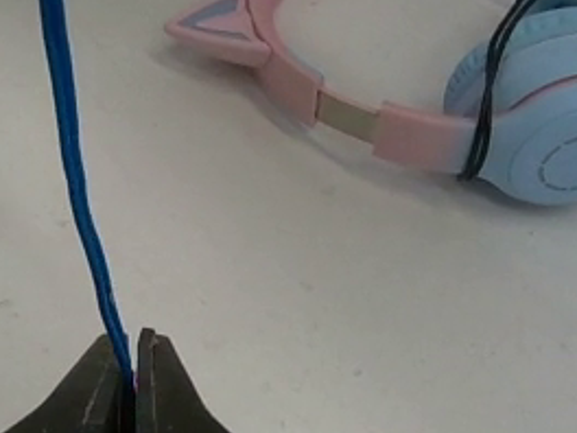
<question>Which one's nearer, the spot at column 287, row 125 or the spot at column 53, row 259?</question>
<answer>The spot at column 53, row 259</answer>
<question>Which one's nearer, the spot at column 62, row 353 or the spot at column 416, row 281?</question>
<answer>The spot at column 62, row 353</answer>
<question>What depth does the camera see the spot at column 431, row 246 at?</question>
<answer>15.1 inches</answer>
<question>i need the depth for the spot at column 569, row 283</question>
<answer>15.2 inches</answer>
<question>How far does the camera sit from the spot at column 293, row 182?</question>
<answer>15.3 inches</answer>
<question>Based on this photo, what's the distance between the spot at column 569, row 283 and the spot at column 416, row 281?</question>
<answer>2.7 inches</answer>
